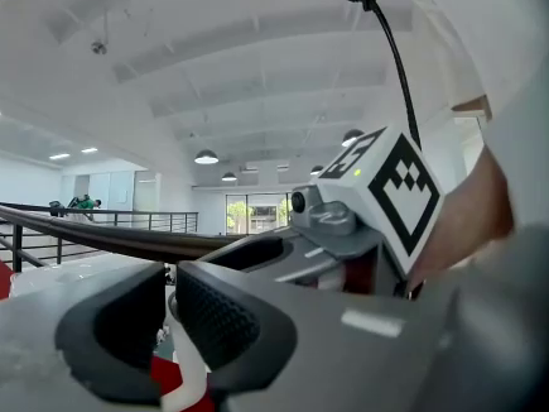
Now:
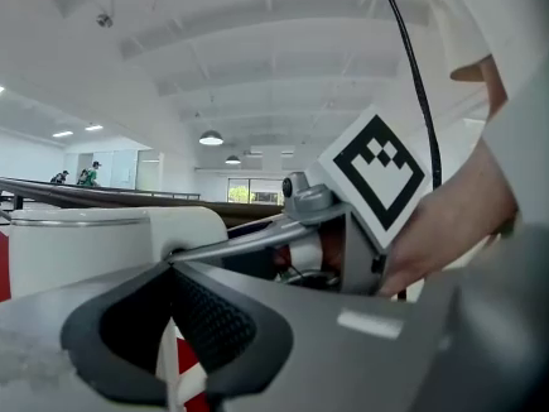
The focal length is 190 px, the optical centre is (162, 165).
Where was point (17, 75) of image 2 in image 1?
[13, 100]
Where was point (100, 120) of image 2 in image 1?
[95, 142]
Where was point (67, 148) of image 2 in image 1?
[64, 170]
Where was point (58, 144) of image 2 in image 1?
[55, 166]
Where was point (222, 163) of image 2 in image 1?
[219, 180]
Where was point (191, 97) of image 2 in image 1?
[185, 118]
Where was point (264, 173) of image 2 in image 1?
[261, 188]
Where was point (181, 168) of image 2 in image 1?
[178, 187]
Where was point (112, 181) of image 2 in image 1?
[110, 202]
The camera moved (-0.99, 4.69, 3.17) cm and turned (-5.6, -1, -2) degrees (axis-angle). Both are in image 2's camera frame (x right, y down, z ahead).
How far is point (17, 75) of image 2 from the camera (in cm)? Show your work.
Same point in image 1: (13, 100)
Lens distortion: too large to triangulate
Depth by eye ≈ 186.3 cm
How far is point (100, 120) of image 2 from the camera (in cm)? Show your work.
Same point in image 1: (95, 142)
Lens distortion: small
Without the rotation = (95, 142) rotated by (5.6, 1, 2) degrees = (99, 121)
Parallax in x = 99 - 100 = -1 px, too small to triangulate
Depth by eye ≈ 334.1 cm
